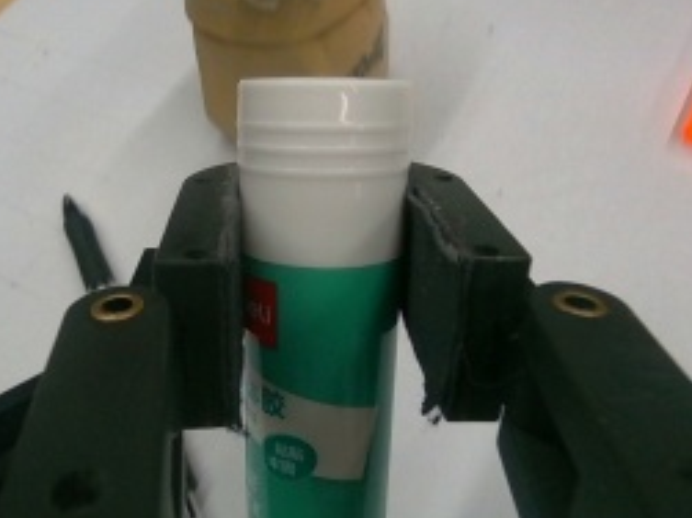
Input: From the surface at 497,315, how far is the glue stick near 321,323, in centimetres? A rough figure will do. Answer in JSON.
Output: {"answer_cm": 3}
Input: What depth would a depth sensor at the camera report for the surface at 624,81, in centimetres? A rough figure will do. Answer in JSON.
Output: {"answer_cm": 26}
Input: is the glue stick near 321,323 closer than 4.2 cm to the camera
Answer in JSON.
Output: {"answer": false}
